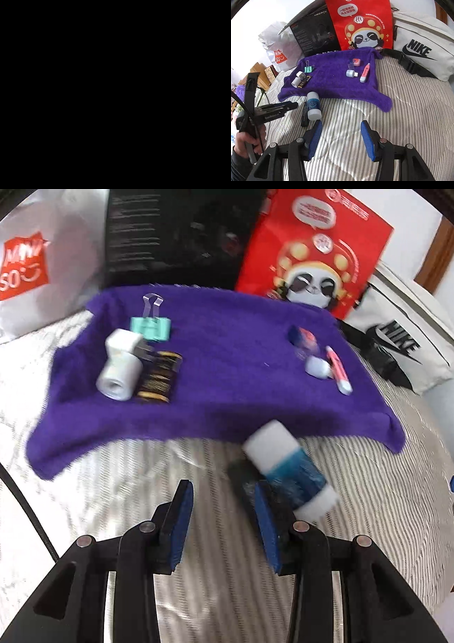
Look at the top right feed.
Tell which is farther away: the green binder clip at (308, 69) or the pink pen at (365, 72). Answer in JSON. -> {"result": "green binder clip"}
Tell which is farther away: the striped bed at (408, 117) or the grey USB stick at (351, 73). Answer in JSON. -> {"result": "grey USB stick"}
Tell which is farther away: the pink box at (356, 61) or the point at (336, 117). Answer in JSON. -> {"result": "pink box at (356, 61)"}
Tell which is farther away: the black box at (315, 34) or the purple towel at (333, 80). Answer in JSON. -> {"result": "black box"}
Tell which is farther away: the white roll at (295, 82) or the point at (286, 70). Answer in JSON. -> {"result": "point at (286, 70)"}
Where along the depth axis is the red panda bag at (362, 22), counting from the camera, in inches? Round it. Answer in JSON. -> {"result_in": 11}
